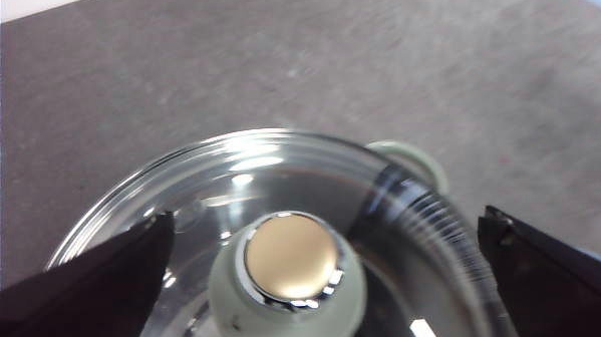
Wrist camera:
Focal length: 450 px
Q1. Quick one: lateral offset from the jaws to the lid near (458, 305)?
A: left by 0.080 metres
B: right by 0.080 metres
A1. B: right by 0.080 metres

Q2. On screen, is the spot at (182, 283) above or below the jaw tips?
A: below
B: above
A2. A: below

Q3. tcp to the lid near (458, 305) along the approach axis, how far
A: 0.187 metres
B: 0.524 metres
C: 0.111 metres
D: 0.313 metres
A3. C: 0.111 metres

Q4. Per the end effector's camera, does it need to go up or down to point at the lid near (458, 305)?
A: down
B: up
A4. A: down

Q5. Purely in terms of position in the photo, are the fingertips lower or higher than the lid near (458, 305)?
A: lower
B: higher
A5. B: higher

